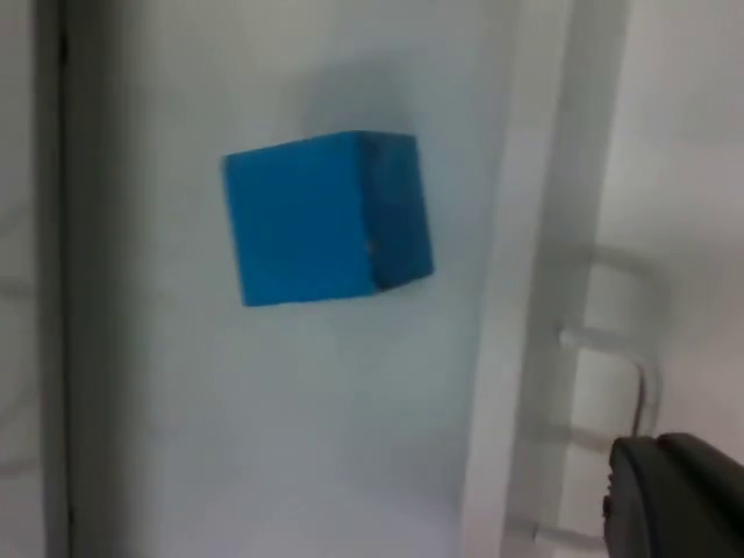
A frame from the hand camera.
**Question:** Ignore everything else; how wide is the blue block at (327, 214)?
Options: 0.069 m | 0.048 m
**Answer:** 0.069 m

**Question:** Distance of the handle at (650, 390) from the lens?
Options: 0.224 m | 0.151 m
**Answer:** 0.224 m

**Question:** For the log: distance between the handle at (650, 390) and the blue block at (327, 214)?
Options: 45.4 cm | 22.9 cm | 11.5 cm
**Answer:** 11.5 cm

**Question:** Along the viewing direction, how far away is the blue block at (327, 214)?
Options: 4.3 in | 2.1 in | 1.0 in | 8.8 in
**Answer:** 8.8 in

